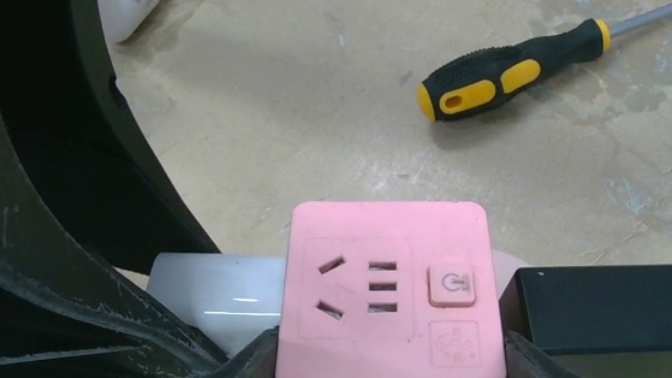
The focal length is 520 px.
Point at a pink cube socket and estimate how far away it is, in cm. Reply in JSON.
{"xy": [390, 370], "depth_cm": 13.1}
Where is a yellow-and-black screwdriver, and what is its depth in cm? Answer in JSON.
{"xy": [488, 75], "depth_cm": 25.7}
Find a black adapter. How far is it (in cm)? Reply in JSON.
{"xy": [637, 325], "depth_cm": 15.6}
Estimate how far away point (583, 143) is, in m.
0.265
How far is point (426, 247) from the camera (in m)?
0.148
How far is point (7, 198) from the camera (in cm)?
8.8
